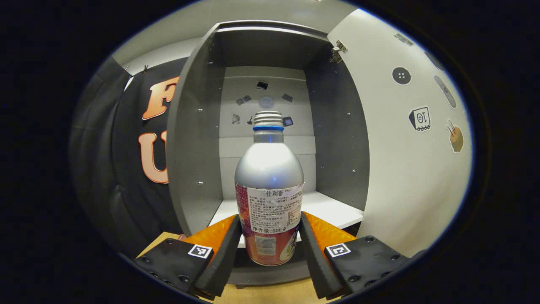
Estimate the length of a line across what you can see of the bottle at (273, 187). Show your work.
Actual size ≈ 5.6 cm
Endpoints: (235, 191), (303, 185)
Size in pixels = sqrt((303 - 235)^2 + (191 - 185)^2) = 68 px
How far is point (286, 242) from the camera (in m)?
0.104
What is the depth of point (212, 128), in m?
0.376
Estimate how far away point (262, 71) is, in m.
0.521
